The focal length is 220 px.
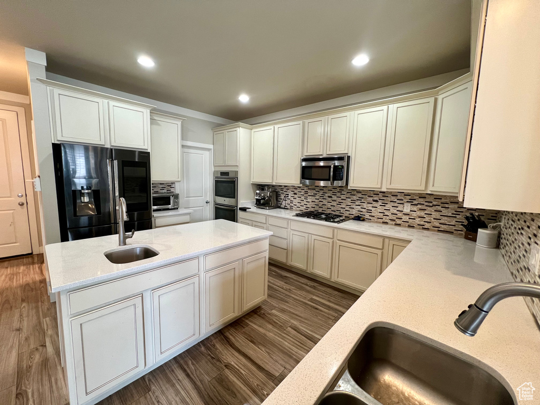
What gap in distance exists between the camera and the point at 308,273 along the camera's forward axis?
3275 millimetres

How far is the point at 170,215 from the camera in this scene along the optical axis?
11.7 ft

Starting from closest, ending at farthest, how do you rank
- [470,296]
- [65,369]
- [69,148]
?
[470,296]
[65,369]
[69,148]

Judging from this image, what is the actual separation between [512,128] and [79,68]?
3835 mm

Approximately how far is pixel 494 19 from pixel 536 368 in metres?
1.21

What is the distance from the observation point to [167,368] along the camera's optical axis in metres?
1.69

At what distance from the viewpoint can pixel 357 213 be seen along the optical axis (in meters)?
3.24

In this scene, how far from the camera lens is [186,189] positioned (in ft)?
13.9

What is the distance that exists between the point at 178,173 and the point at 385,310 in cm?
353

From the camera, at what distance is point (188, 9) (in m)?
1.66

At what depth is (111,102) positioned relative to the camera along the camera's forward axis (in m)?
2.77

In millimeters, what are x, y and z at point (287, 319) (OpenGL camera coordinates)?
(183, -1210, -2297)

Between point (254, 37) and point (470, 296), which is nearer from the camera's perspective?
point (470, 296)

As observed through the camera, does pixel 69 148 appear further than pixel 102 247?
Yes

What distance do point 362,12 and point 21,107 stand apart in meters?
5.05

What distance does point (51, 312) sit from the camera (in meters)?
2.33

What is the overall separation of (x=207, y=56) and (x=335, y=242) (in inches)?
102

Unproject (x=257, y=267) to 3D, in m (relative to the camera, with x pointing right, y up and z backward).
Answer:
(-0.13, -0.67, -2.27)

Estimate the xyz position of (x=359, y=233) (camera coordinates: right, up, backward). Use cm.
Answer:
(107, -37, -264)

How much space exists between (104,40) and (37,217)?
138 inches

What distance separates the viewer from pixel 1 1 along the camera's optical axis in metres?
1.58

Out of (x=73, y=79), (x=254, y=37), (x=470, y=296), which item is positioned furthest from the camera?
(x=73, y=79)
